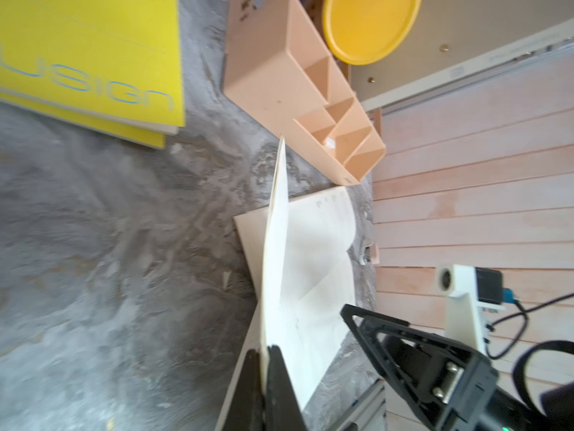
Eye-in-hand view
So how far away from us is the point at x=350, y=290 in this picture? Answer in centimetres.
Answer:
Roughly 51.6 cm
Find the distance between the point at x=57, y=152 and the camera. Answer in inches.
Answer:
Roughly 5.7 in
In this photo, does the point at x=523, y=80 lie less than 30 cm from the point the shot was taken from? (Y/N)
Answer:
N
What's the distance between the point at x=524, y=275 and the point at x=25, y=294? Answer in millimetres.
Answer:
Roughly 795 mm
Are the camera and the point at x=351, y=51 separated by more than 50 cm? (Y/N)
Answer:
N
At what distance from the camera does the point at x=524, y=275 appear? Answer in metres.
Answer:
Roughly 0.567 m
